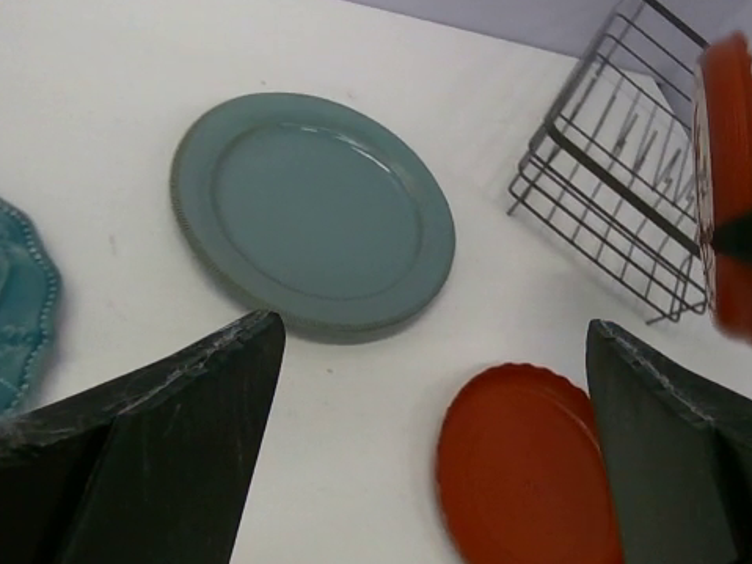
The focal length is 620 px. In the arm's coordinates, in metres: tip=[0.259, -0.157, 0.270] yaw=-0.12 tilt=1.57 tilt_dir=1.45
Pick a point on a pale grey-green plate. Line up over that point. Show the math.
Pale grey-green plate: pixel (317, 216)
Spot straight below the gripper: (210, 560)
Offset right in the picture ~ 0.015 m
Offset up in the picture ~ 0.243 m
Picture right, in the arm's axes = (cos(yaw), sin(yaw)) = (cos(-0.12), sin(-0.12)) = (0.993, -0.120)
Picture up, in the arm's axes = (-sin(yaw), cos(yaw)) = (0.120, 0.993)
Move = offset right * picture right + offset up * picture up = 0.015 * (0.993, -0.120) + 0.243 * (0.120, 0.993) = (0.044, 0.239) m
New position = tip + move = (0.259, -0.157) + (0.044, 0.239) = (0.303, 0.082) m
Length of the move = sqrt(0.044**2 + 0.239**2) = 0.243 m
Lined up before moving (within 0.02 m)? 0.243 >= 0.02, so no
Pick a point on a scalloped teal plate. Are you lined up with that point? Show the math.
Scalloped teal plate: pixel (7, 283)
Spot straight below the gripper: (210, 560)
Offset right in the picture ~ -0.143 m
Offset up in the picture ~ 0.117 m
Picture right, in the arm's axes = (cos(yaw), sin(yaw)) = (cos(-0.12), sin(-0.12)) = (0.993, -0.120)
Picture up, in the arm's axes = (-sin(yaw), cos(yaw)) = (0.120, 0.993)
Move = offset right * picture right + offset up * picture up = -0.143 * (0.993, -0.120) + 0.117 * (0.120, 0.993) = (-0.128, 0.133) m
New position = tip + move = (0.259, -0.157) + (-0.128, 0.133) = (0.131, -0.024) m
Length of the move = sqrt((-0.128)**2 + 0.133**2) = 0.185 m
Lined up (within 0.02 m)? 0.185 >= 0.02, so no
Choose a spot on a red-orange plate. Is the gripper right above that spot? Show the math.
Red-orange plate: pixel (726, 110)
Spot straight below the gripper: (210, 560)
Offset right in the picture ~ 0.132 m
Offset up in the picture ~ 0.148 m
Picture right, in the arm's axes = (cos(yaw), sin(yaw)) = (cos(-0.12), sin(-0.12)) = (0.993, -0.120)
Picture up, in the arm's axes = (-sin(yaw), cos(yaw)) = (0.120, 0.993)
Move = offset right * picture right + offset up * picture up = 0.132 * (0.993, -0.120) + 0.148 * (0.120, 0.993) = (0.149, 0.131) m
New position = tip + move = (0.259, -0.157) + (0.149, 0.131) = (0.408, -0.026) m
Length of the move = sqrt(0.149**2 + 0.131**2) = 0.198 m
Lined up (within 0.02 m)? 0.198 >= 0.02, so no
